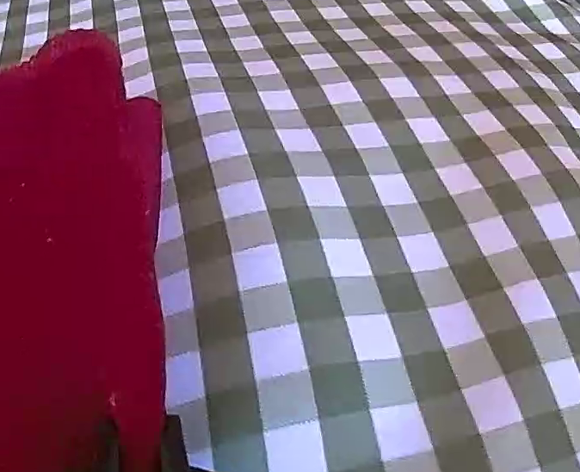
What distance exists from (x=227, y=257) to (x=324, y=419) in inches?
2.54

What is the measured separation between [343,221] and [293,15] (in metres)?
0.159

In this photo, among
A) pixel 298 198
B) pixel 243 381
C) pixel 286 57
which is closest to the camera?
pixel 243 381

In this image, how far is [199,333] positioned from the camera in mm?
158

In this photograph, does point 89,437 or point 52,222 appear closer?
point 89,437

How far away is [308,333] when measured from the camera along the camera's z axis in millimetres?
160

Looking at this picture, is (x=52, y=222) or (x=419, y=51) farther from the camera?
(x=419, y=51)

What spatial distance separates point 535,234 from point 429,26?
153 millimetres

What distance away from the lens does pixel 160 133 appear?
20.0 cm

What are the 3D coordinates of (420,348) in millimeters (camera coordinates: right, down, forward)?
(42, 33, 158)

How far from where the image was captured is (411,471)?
13.2cm

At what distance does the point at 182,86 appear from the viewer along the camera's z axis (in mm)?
241

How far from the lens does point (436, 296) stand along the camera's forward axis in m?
0.171

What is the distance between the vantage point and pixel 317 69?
0.827 feet

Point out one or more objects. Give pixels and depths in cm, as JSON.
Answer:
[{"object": "green-and-white checked sheet", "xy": [478, 263], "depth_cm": 17.9}]

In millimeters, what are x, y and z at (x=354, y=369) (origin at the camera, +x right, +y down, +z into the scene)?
(20, 38, 153)

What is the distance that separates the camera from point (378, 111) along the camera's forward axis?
0.758 feet

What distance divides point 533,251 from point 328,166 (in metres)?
0.086
